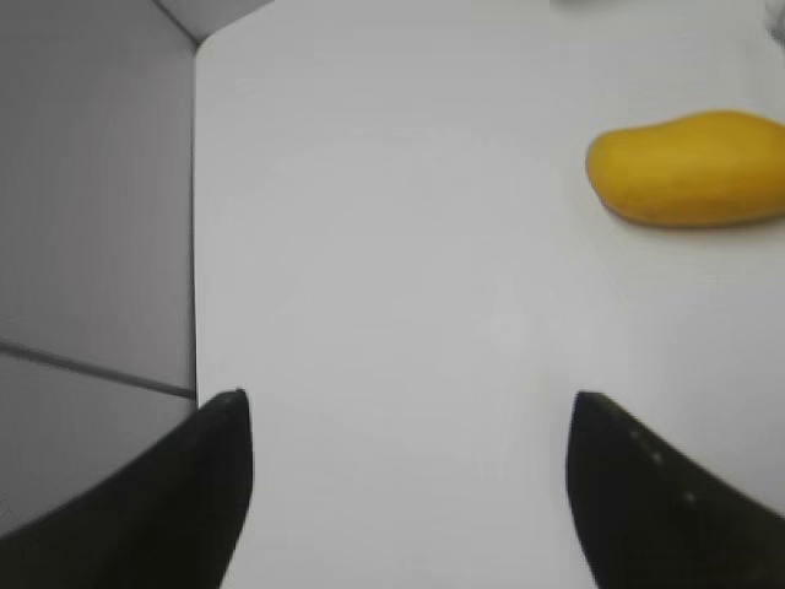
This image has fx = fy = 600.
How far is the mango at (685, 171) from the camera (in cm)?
32.7
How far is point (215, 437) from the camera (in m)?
0.100
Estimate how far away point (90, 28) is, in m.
0.512
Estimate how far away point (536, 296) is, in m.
0.380
